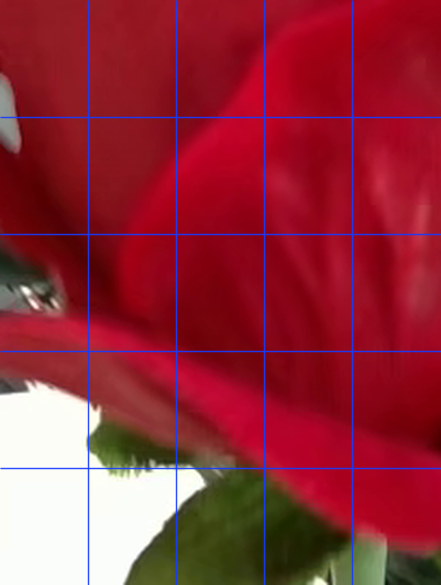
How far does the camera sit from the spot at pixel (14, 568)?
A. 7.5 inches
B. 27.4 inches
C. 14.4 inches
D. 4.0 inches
B. 27.4 inches
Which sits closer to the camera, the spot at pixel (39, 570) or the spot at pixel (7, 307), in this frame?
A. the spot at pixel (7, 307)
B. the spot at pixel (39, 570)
B. the spot at pixel (39, 570)
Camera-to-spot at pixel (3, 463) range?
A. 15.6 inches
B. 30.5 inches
B. 30.5 inches
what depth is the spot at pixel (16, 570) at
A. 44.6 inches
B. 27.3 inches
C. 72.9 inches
B. 27.3 inches
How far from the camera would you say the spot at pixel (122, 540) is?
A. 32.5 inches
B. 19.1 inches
A. 32.5 inches
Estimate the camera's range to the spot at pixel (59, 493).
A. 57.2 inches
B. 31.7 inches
B. 31.7 inches
